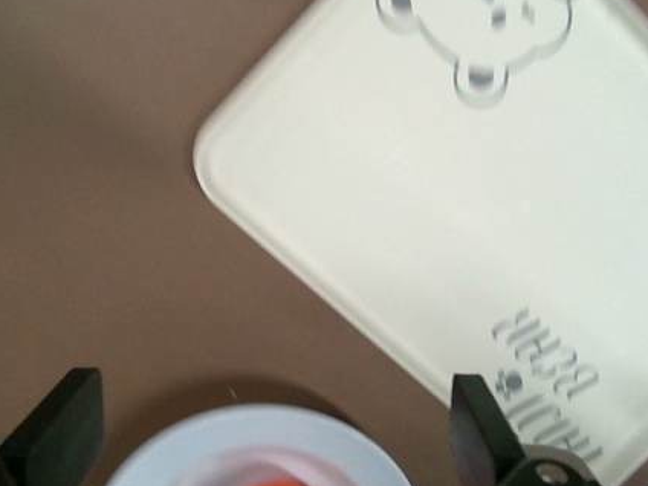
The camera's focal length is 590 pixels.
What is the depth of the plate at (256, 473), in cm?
37.8
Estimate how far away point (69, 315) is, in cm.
37.9
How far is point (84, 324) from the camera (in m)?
0.381
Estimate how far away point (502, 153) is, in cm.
38.3
